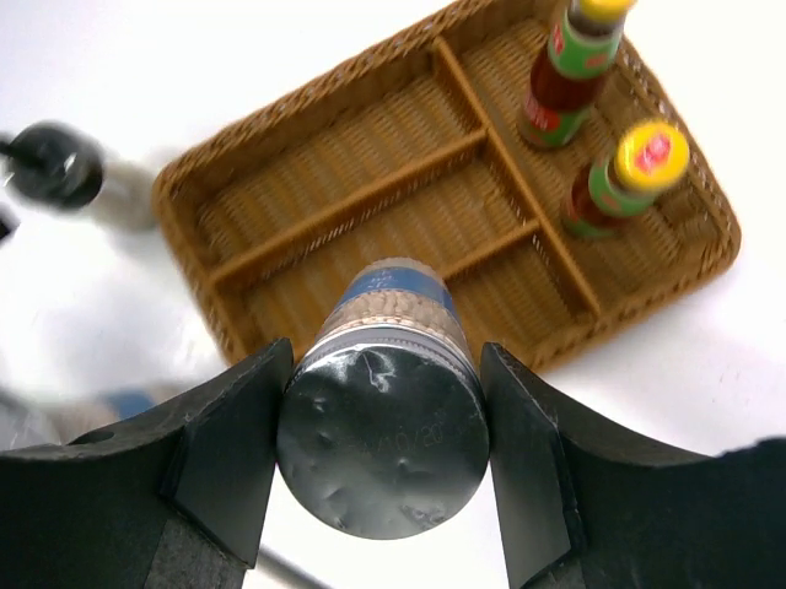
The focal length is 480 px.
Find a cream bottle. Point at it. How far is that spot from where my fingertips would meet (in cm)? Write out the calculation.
Where the fingertips would meet: pixel (385, 352), depth ~ 14.9 cm
Cream bottle: pixel (74, 172), depth ~ 34.5 cm
Forward = object depth - fingertip depth = 34.5 - 14.9 = 19.6 cm
Right of the fingertips ~ -23.2 cm
Down from the fingertips ~ -10.5 cm
Straight-line distance = sqrt(forward**2 + right**2 + down**2) = sqrt(19.6**2 + (-23.2)**2 + (-10.5)**2) = 32.1 cm
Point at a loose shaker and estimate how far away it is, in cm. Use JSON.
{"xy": [124, 406], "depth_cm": 36.6}
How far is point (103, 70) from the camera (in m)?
0.465
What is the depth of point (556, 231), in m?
0.422
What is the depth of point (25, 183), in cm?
34.3
